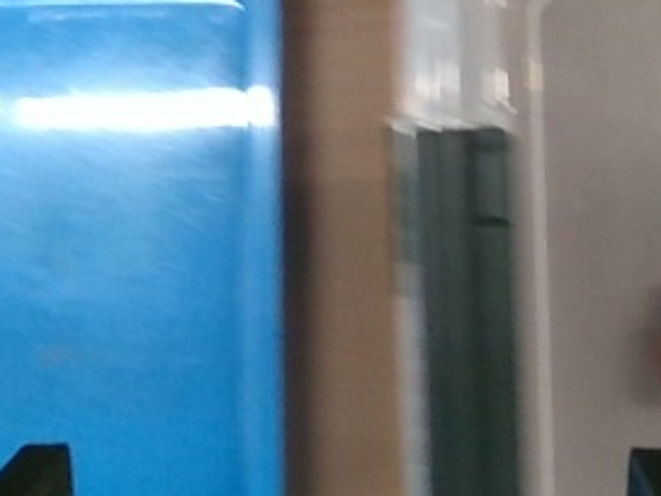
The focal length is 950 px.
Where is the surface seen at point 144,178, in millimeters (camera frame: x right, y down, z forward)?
(-93, -36, 486)

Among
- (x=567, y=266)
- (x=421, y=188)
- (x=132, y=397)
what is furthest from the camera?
(x=132, y=397)

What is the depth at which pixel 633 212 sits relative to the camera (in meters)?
0.44

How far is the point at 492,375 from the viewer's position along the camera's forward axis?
29.3cm

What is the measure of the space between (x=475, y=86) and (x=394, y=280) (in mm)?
183

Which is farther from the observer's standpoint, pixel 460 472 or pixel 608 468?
pixel 608 468

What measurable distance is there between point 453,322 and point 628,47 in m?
0.21

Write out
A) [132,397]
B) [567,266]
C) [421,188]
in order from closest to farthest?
[421,188], [567,266], [132,397]

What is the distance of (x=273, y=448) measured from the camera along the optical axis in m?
0.46

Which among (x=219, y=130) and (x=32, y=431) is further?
(x=32, y=431)

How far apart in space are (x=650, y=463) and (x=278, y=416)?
32.5 centimetres

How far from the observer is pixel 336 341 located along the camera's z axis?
1.570 feet

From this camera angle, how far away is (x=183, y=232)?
48.6 cm

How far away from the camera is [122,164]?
1.598 ft

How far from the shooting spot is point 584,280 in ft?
1.48

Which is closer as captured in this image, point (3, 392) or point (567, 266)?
point (567, 266)

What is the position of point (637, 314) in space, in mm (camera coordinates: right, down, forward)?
(148, 32, 450)

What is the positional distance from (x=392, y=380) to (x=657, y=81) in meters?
0.20

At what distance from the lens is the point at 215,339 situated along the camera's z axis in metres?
0.49

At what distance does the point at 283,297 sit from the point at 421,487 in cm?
19.0

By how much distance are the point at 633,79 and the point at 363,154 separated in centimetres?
13.6

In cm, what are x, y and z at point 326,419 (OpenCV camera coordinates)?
(-0.1, 8.4, 48.4)

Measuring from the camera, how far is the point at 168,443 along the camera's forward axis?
1.637 ft
